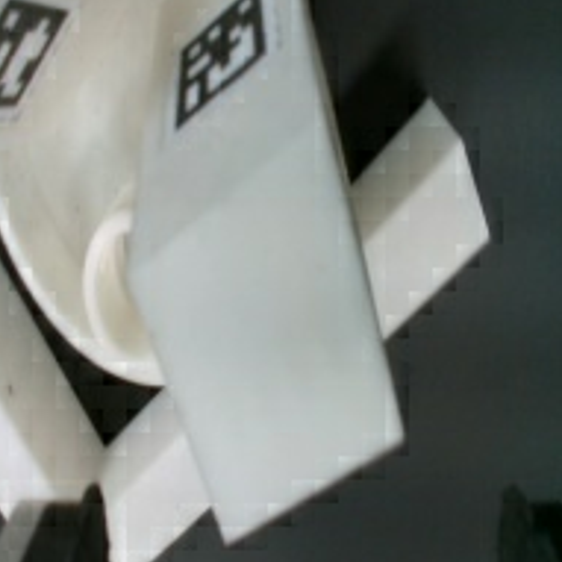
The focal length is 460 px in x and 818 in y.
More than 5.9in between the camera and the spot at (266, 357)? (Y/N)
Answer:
N.
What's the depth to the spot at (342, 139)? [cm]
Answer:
About 16.7cm.
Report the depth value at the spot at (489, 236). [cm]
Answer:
About 17.7cm.
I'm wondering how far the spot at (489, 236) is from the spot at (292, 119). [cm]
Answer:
About 13.1cm.
